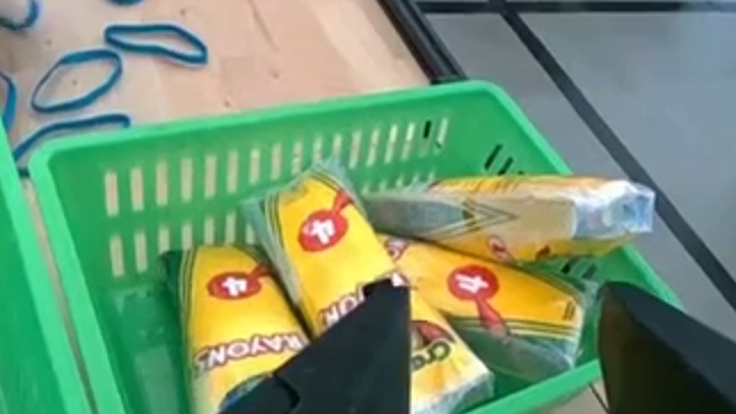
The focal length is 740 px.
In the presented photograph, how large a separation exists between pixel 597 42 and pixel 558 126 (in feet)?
1.856

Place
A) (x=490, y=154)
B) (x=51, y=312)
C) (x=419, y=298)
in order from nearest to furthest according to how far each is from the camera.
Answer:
1. (x=51, y=312)
2. (x=419, y=298)
3. (x=490, y=154)

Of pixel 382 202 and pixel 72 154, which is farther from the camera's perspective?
pixel 382 202

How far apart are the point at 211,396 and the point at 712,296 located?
1.813 metres

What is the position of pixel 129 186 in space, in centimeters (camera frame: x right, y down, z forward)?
(-6.7, -0.6, 21.5)

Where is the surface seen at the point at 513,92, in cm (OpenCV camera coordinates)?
(43.4, -33.9, 214.5)

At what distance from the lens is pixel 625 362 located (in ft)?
0.297

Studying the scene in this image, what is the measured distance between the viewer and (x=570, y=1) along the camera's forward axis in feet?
8.517

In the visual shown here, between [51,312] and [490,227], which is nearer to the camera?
[51,312]

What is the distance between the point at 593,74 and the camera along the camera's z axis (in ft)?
7.592

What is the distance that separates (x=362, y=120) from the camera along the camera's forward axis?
9.47 inches

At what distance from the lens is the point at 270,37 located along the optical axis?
594 mm

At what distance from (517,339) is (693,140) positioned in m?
2.221

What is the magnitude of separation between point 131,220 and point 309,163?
57 mm

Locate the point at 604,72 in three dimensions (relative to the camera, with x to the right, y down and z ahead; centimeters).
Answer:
(77.7, -44.2, 233.9)

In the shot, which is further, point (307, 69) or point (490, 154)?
point (307, 69)

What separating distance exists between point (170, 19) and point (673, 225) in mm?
1645

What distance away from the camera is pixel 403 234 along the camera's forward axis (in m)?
0.246

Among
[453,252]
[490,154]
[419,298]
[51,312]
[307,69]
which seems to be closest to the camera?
[51,312]

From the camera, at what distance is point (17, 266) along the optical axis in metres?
0.184

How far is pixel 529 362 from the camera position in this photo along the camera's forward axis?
0.201 metres

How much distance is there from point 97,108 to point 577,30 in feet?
7.360

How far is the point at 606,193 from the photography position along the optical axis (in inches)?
7.82
